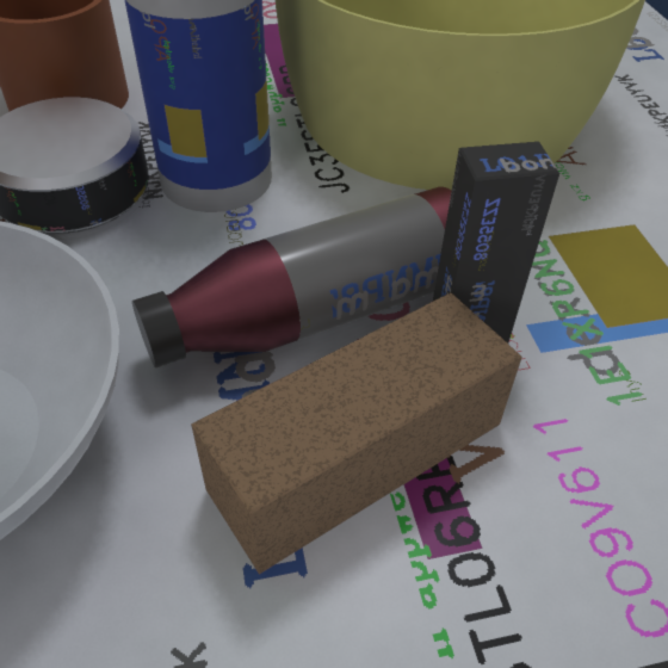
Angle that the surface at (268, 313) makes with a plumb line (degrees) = 27
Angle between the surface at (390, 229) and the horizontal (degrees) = 18
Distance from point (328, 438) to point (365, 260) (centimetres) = 9.5
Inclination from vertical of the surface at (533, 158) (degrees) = 90
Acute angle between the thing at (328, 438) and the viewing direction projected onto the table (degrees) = 55
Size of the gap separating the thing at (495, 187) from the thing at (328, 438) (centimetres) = 0.4
